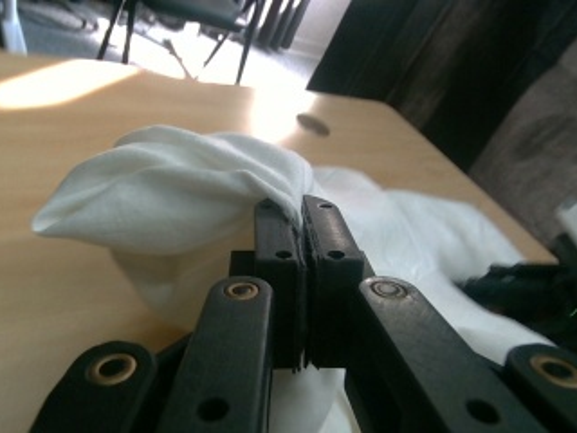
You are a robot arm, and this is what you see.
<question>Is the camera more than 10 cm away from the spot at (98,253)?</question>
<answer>Yes.</answer>
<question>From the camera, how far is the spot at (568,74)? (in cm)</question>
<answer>About 120.5 cm.</answer>
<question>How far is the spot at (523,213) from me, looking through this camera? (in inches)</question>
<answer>About 51.5 in.</answer>
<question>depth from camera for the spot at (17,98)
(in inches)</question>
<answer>About 12.0 in.</answer>
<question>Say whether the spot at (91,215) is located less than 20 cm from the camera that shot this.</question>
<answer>Yes.</answer>
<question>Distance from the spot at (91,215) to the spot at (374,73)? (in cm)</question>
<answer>About 162.1 cm.</answer>
